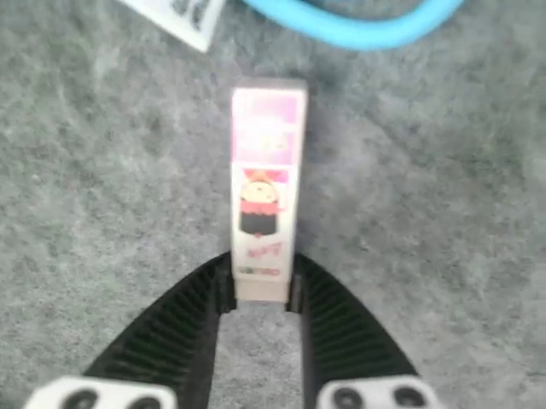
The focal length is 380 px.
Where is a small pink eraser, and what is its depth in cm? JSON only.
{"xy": [268, 106], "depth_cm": 8.5}
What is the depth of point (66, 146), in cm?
10.7
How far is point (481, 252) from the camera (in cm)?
11.8
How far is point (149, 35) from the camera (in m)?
0.094
